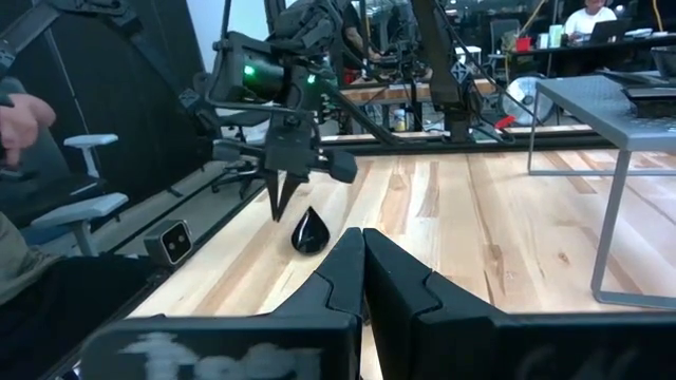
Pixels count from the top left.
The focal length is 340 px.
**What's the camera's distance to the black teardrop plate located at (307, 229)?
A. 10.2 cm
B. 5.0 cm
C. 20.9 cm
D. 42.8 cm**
D. 42.8 cm

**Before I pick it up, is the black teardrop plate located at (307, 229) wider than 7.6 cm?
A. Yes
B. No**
B. No

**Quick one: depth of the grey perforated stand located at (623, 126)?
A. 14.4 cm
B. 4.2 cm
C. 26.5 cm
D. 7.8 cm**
C. 26.5 cm

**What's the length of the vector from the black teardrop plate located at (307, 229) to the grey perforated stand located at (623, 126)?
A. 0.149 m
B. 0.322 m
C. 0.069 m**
B. 0.322 m

